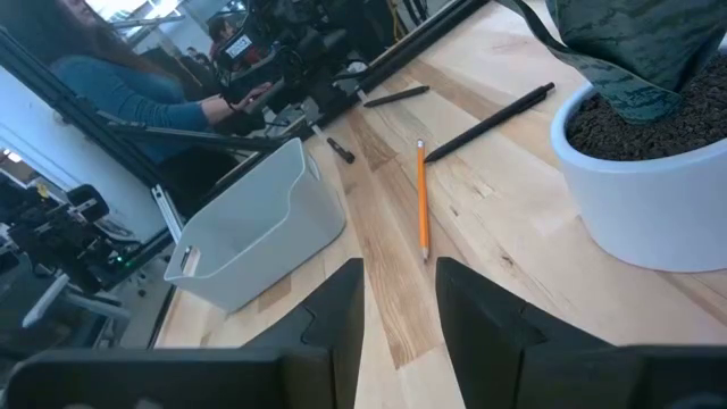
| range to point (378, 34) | 113.4 centimetres. |
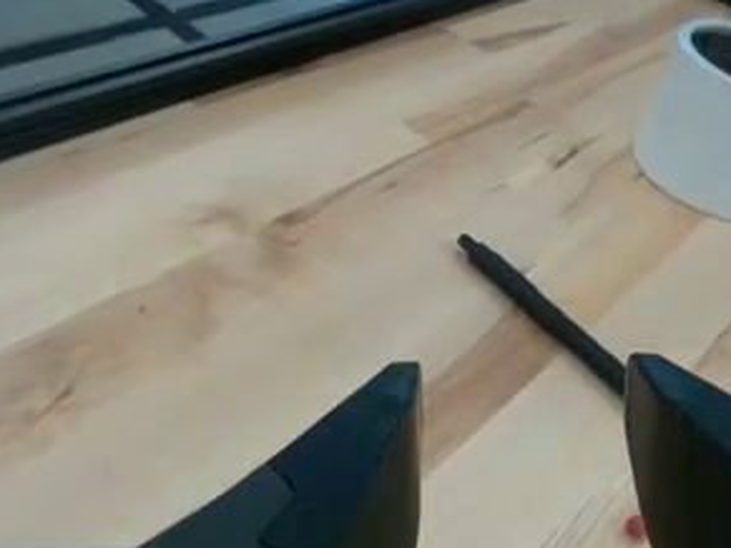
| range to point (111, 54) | 212.1 centimetres. |
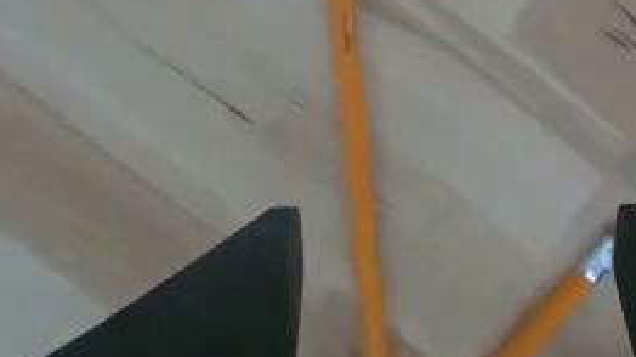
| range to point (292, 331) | 10.3 centimetres. |
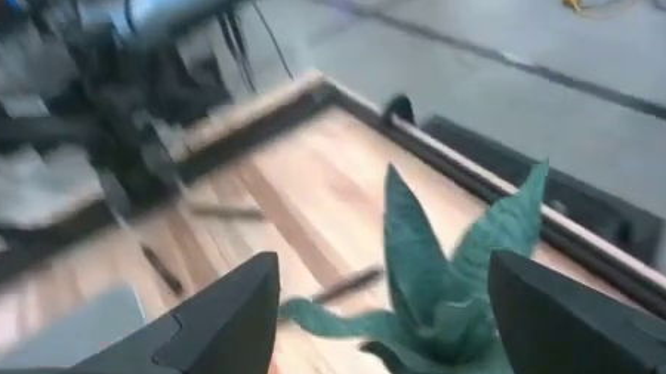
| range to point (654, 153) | 178.7 centimetres. |
